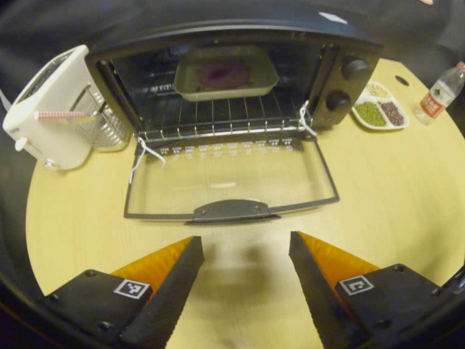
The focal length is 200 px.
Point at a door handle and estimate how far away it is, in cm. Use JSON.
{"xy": [231, 211], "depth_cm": 21.7}
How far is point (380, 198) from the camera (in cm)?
25.0
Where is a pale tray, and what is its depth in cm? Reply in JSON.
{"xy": [225, 74], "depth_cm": 30.8}
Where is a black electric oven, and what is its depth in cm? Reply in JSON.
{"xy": [340, 83], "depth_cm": 22.3}
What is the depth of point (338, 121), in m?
0.30
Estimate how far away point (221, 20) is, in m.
0.15
